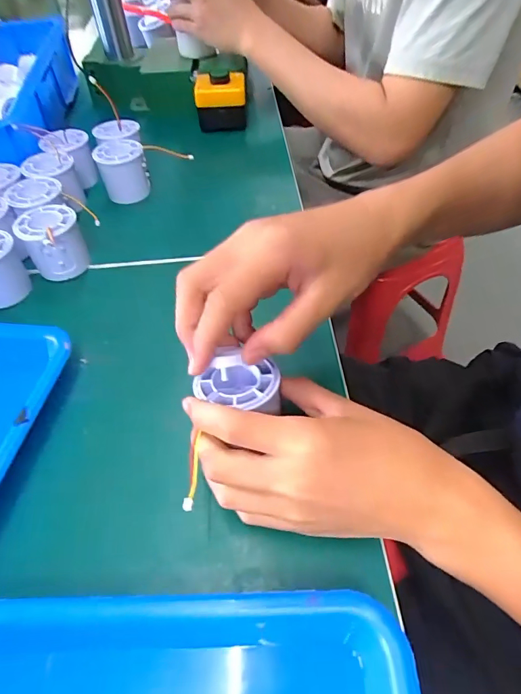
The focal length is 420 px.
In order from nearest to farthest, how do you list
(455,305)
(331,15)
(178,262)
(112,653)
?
(112,653) → (178,262) → (331,15) → (455,305)

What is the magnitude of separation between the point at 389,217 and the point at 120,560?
0.273 m

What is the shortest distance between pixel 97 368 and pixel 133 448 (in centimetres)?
8.0

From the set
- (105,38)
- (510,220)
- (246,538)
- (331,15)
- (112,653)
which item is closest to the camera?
(112,653)

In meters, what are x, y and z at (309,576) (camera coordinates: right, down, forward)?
(0.029, 0.136, 0.252)

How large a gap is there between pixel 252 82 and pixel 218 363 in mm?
596

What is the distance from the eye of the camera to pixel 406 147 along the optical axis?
1.865 ft

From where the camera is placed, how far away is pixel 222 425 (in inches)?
9.31

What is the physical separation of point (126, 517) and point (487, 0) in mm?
617

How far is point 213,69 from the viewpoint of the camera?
0.606 metres

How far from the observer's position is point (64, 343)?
333mm

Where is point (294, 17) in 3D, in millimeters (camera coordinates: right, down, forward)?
(62, -598, 771)

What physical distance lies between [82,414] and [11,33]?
76.9 cm

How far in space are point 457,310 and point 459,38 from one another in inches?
25.60

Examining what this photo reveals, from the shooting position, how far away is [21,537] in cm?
26.8

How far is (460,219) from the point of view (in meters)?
0.311

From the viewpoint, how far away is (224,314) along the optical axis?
235 millimetres

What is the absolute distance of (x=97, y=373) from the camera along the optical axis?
1.167ft

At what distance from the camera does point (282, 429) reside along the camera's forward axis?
230 millimetres

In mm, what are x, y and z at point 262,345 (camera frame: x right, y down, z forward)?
(1, -1, 248)

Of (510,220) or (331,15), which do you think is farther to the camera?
(331,15)

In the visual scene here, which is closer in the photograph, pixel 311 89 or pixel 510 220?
pixel 510 220

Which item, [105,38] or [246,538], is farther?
[105,38]
